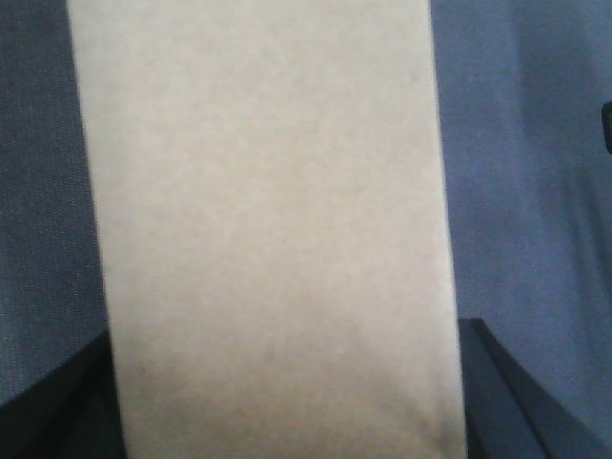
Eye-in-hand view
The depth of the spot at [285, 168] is 7 cm.
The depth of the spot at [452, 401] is 8 cm.
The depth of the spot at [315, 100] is 7 cm.
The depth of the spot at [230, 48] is 7 cm.
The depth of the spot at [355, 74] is 7 cm.
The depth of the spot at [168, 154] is 7 cm.
